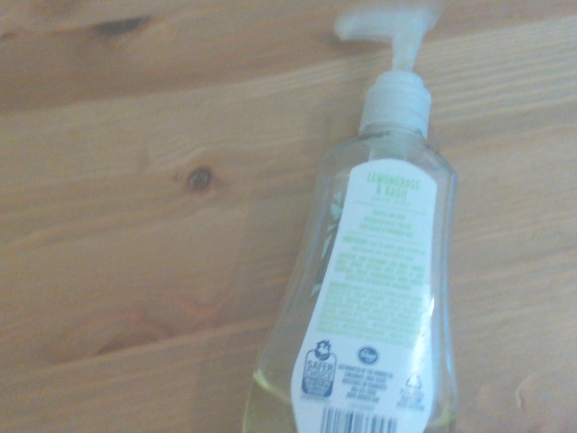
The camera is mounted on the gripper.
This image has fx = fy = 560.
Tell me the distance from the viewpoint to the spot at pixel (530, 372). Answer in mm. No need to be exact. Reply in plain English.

239mm from the camera.

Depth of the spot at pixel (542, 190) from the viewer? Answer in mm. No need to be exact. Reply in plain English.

The depth is 262mm.

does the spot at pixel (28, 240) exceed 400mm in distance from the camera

no

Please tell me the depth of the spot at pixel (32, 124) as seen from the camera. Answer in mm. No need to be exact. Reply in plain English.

It's 260mm away.

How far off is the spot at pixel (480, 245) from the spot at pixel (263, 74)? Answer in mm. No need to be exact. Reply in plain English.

~129mm

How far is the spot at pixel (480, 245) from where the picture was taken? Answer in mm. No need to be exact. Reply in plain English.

Close to 253mm.

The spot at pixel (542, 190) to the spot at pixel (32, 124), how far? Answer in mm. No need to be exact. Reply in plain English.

My estimate is 236mm.

